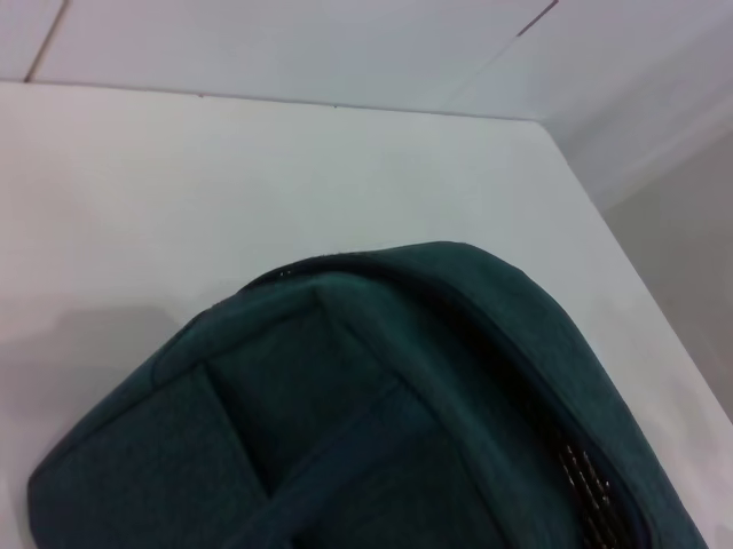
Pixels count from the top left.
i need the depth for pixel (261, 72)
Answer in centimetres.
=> Approx. 47.4 centimeters
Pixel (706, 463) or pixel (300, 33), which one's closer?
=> Pixel (300, 33)
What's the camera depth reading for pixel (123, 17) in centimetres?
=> Approx. 36.9 centimeters
